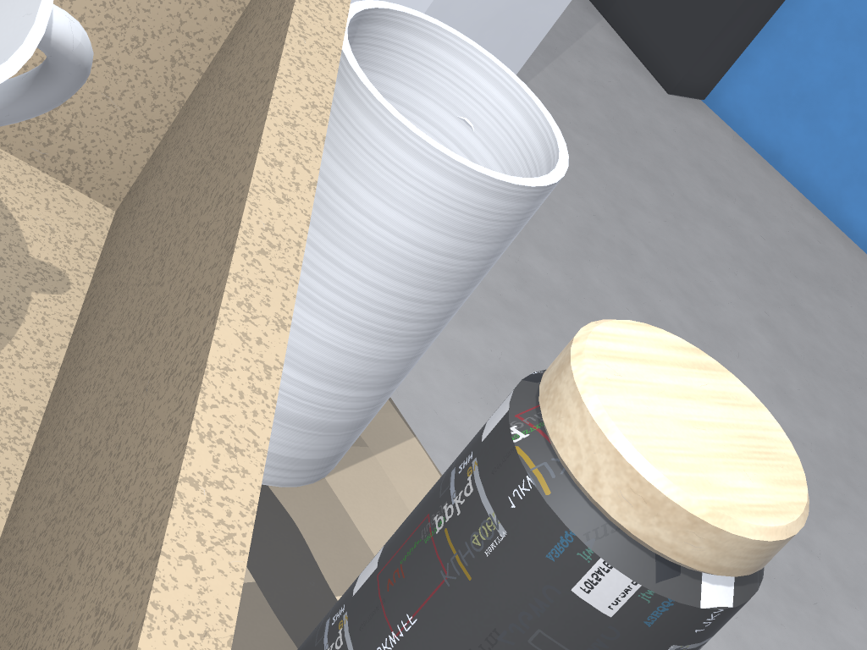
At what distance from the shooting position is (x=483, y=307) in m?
2.094

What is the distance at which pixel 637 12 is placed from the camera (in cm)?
293.2

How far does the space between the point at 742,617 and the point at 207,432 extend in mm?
1690

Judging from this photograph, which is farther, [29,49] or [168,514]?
[29,49]

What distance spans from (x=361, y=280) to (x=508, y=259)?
174.8cm

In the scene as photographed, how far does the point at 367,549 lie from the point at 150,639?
9.81 inches

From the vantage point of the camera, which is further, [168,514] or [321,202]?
[321,202]

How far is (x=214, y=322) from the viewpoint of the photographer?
329 millimetres

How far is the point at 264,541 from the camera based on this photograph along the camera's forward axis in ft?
1.606

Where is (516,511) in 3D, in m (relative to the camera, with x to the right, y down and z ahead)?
(0.016, 0.036, 0.375)

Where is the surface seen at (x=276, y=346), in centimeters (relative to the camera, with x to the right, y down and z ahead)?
(-2.7, 0.4, 33.3)

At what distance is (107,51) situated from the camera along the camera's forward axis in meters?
0.526

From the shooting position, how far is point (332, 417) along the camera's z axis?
0.496m

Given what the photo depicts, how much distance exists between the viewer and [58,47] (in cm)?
40.6

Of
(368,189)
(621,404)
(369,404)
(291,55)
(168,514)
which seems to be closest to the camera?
(168,514)

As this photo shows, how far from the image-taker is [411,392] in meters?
1.888
